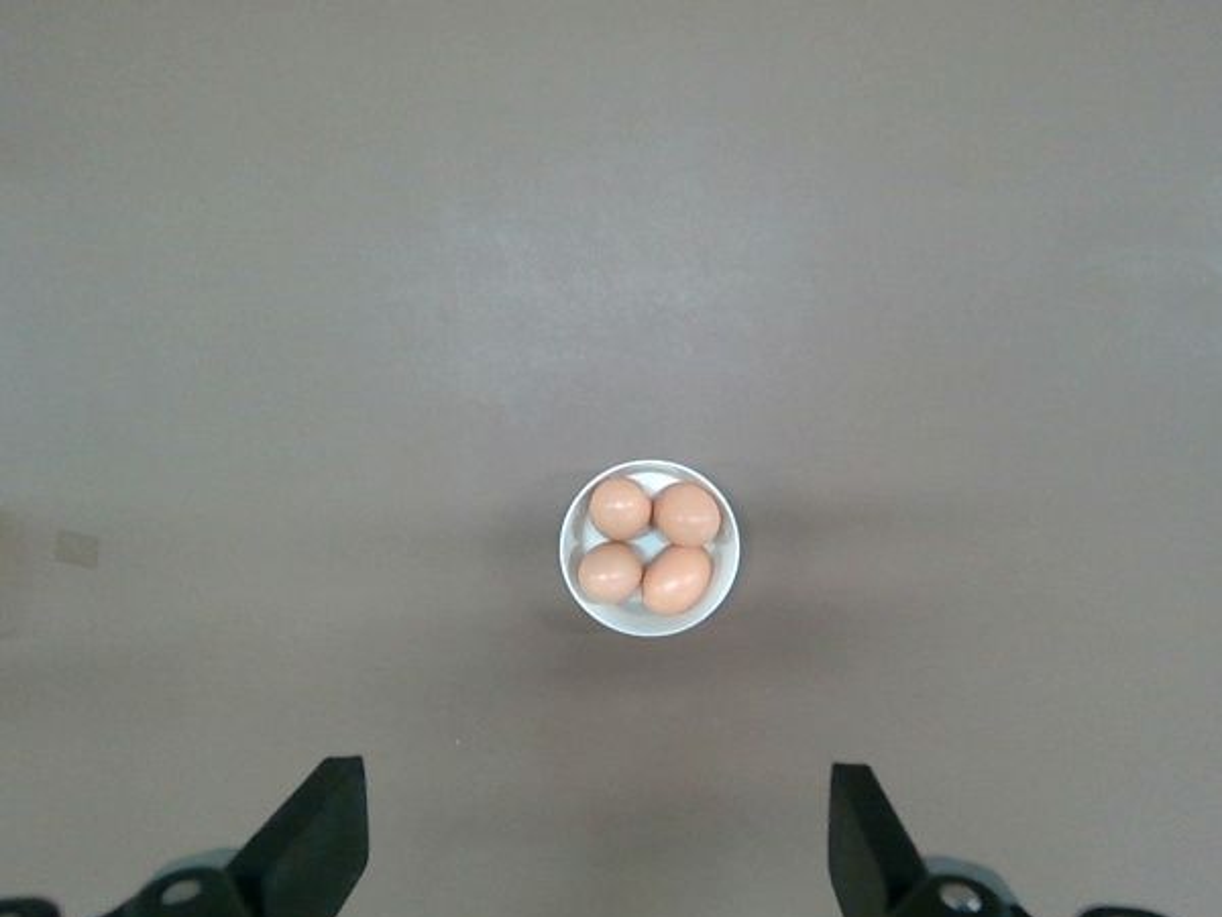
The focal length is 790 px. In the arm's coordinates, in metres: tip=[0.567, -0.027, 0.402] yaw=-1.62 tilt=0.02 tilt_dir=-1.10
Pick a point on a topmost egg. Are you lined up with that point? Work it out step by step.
Topmost egg: at (618, 504)
Spot straight below the gripper: (623, 527)
Error right in the picture ≈ -0.004 m
Error up in the picture ≈ 0.016 m
Picture right, in the arm's axes = (cos(yaw), sin(yaw)) = (cos(-1.62), sin(-1.62)) = (-0.049, -0.999)
Picture up, in the arm's axes = (-sin(yaw), cos(yaw)) = (0.999, -0.049)
Move = error right × picture right + error up × picture up = -0.004 × (-0.049, -0.999) + 0.016 × (0.999, -0.049) = (0.016, 0.003) m
Goal = tip + move = (0.567, -0.027) + (0.016, 0.003) = (0.583, -0.024) m
Length of the move = √(0.016² + 0.003²) = 0.016 m
Lined up (within 0.02 m)? 0.016 < 0.02, so yes
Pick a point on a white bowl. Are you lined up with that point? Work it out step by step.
White bowl: at (626, 616)
Spot straight below the gripper: (623, 527)
Error right in the picture ≈ 0.000 m
Error up in the picture ≈ -0.062 m
Picture right, in the arm's axes = (cos(yaw), sin(yaw)) = (cos(-1.62), sin(-1.62)) = (-0.049, -0.999)
Picture up, in the arm's axes = (-sin(yaw), cos(yaw)) = (0.999, -0.049)
Move = error right × picture right + error up × picture up = 0.000 × (-0.049, -0.999) + (-0.062) × (0.999, -0.049) = (-0.062, 0.003) m
Goal = tip + move = (0.567, -0.027) + (-0.062, 0.003) = (0.505, -0.024) m
Length of the move = √((-0.062)² + 0.003²) = 0.062 m
Lined up (within 0.02 m)? 0.062 ≥ 0.02, so no
